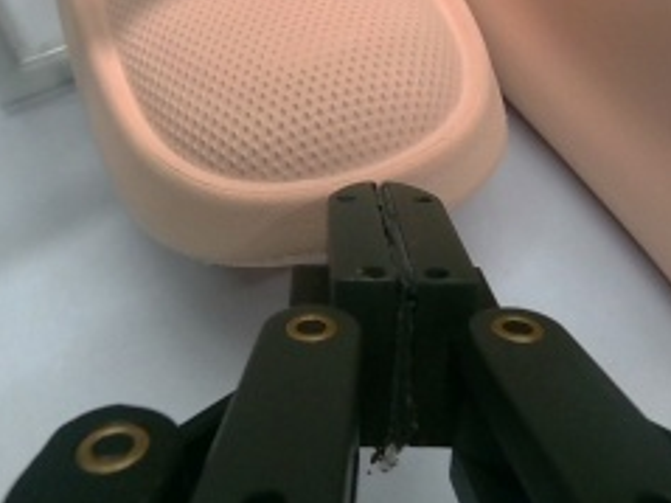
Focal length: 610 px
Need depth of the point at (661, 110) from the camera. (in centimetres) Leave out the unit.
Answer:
12.6
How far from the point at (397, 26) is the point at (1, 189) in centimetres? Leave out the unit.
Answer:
10.8
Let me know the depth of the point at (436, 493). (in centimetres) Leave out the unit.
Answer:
12.6
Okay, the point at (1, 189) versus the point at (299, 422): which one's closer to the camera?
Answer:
point at (299, 422)
